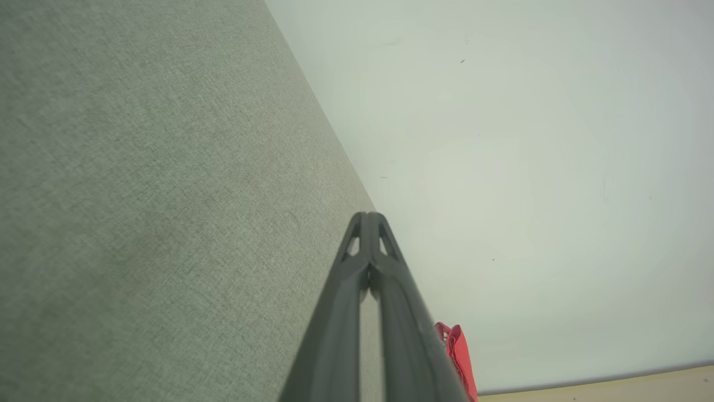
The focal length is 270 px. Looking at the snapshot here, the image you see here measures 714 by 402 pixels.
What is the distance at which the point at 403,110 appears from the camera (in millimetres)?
591

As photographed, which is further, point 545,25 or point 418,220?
point 418,220

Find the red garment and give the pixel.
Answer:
(460,358)

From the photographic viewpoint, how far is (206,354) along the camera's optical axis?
14.9cm

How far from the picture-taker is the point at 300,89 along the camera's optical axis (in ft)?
1.28

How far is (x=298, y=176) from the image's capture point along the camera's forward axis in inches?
11.15

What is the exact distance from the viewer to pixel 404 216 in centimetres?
73.9

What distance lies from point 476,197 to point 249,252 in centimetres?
63.0

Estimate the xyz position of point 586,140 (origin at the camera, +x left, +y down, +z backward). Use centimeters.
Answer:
(-51.4, -16.1, -59.0)

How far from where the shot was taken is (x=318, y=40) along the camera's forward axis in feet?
1.74

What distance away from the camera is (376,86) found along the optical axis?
56.9 centimetres

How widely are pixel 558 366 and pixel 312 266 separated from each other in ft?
4.26

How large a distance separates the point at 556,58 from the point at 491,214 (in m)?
0.37

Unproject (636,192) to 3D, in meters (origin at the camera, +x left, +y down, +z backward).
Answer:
(-0.686, -0.049, -0.637)

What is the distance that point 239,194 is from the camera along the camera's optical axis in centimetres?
19.8

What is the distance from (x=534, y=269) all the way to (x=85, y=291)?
95.8 cm

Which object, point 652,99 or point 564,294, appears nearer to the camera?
point 652,99

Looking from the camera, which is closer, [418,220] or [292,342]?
[292,342]
